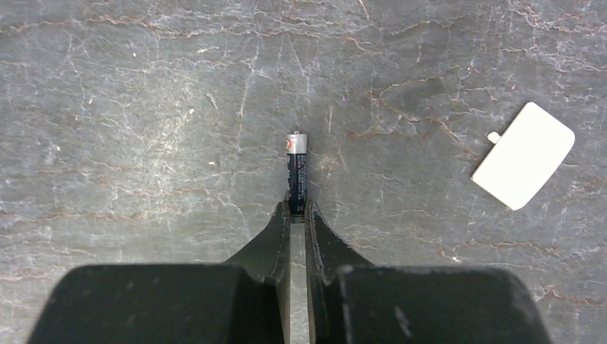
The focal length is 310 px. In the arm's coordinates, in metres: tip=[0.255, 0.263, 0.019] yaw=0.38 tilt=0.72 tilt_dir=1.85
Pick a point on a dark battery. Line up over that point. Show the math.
Dark battery: at (296, 165)
Spot straight below the gripper: (297, 203)
Offset right in the image ≈ -0.001 m
Offset up in the image ≈ 0.020 m
Image right, in the arm's axes = (cos(yaw), sin(yaw)) = (cos(0.38), sin(0.38)) = (0.929, 0.371)
Image up, in the arm's axes = (-sin(yaw), cos(yaw)) = (-0.371, 0.929)
Move = offset right * image right + offset up * image up = -0.001 * (0.929, 0.371) + 0.020 * (-0.371, 0.929) = (-0.008, 0.018) m
Goal = tip + move = (0.255, 0.263) + (-0.008, 0.018) = (0.247, 0.281) m
Distance to move = sqrt((-0.008)^2 + 0.018^2) = 0.01970 m
Lined up to begin with (within 0.02 m)? 0.01970 < 0.02, so yes
